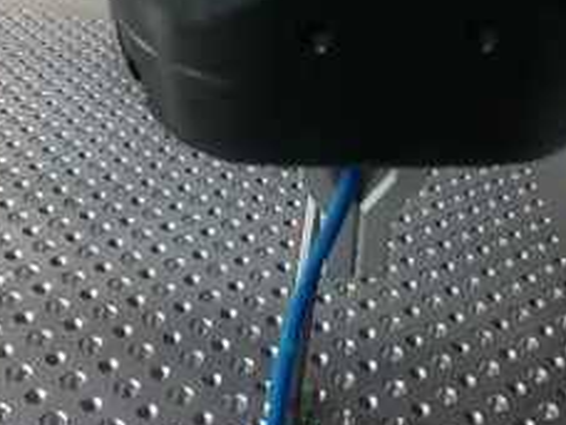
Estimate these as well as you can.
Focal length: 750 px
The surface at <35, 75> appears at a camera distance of twenty inches.
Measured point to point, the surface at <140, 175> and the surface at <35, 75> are six inches apart.
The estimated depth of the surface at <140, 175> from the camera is sixteen inches.
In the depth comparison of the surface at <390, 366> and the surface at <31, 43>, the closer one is the surface at <390, 366>.
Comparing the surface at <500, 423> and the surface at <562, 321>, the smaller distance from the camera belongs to the surface at <500, 423>.
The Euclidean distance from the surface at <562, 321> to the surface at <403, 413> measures four inches.
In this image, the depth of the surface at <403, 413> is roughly eleven inches.
